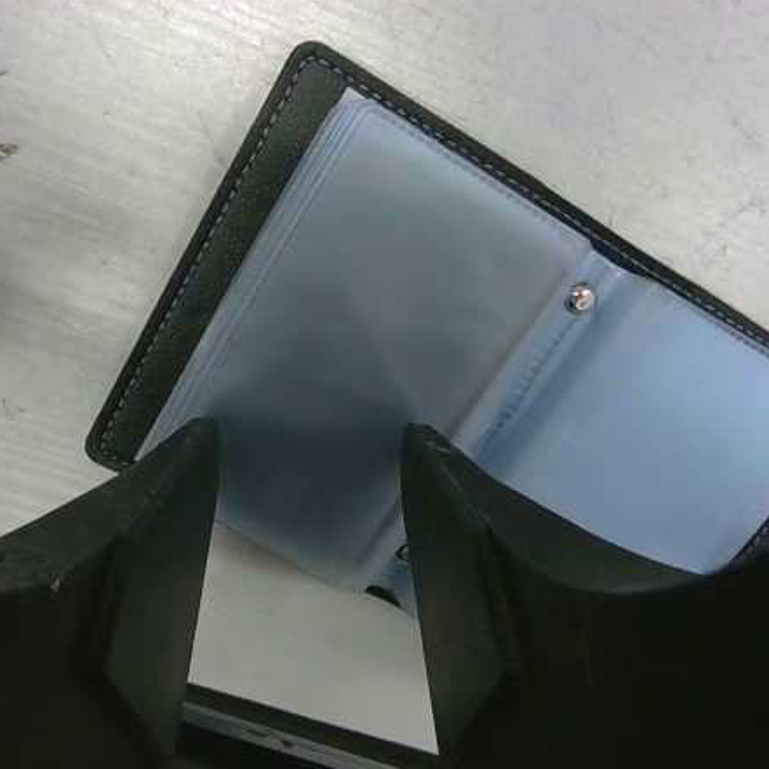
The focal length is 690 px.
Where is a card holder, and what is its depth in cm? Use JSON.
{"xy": [378, 274], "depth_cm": 14.1}
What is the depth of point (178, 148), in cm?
14.4
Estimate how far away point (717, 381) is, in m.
0.155
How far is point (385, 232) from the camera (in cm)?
13.9
